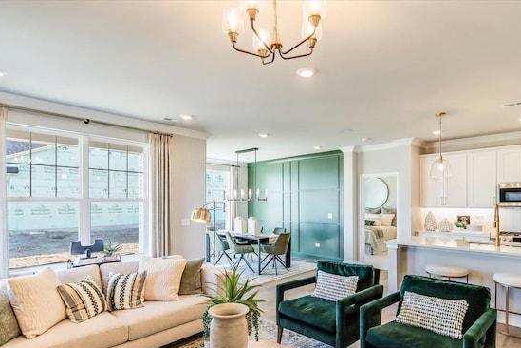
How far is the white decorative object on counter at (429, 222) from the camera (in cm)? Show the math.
Edges: (430, 211), (430, 231)
True size: about 40.1 cm
Size in the image = 231 - 211 = 20 px
Focal length: about 310 px
Distance = focal length * true size / size in the image = 310 * 40.1 / 20 = 621.5 cm
